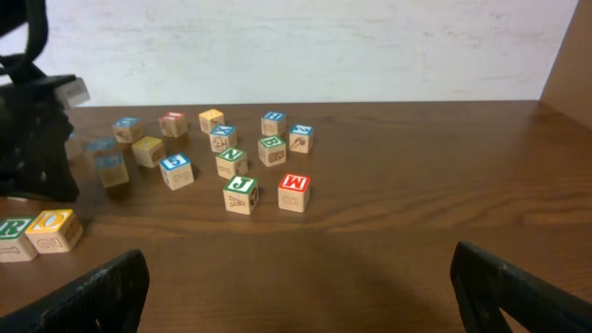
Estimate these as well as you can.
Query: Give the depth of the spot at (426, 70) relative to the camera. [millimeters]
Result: 598 mm
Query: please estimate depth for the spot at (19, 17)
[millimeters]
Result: 223 mm
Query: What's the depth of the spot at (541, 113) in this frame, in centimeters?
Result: 57.8 cm
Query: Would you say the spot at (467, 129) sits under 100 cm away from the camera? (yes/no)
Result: Yes
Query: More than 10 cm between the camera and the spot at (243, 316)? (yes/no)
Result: Yes
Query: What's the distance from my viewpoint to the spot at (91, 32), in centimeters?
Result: 52.2 cm
